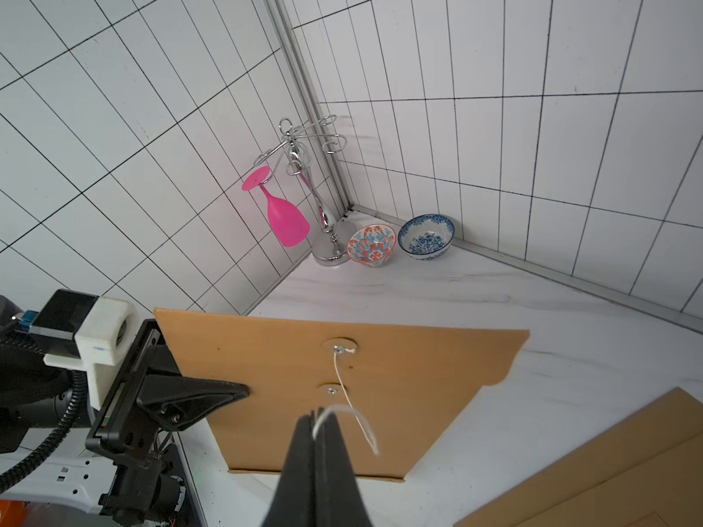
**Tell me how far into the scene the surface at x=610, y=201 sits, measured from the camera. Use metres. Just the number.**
0.455

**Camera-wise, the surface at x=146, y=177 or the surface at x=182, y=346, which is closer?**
surface at x=182, y=346

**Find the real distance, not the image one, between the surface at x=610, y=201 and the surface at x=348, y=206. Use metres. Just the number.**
0.641

